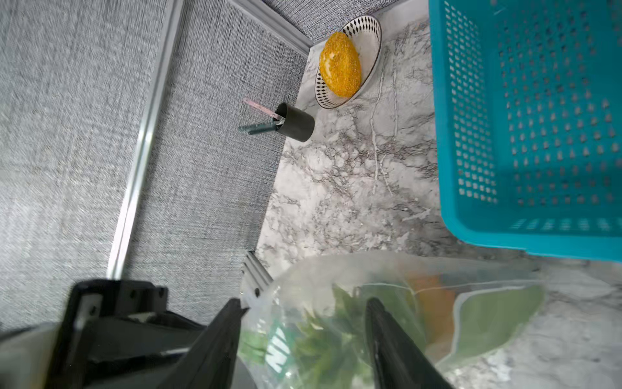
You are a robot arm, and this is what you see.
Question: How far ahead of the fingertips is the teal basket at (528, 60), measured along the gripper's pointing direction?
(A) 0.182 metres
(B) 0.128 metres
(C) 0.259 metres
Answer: (C)

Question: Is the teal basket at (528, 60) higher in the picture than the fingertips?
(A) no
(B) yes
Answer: (B)

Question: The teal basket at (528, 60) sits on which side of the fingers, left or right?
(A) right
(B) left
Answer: (A)

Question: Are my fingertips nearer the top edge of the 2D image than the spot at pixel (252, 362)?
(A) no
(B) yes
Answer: (B)

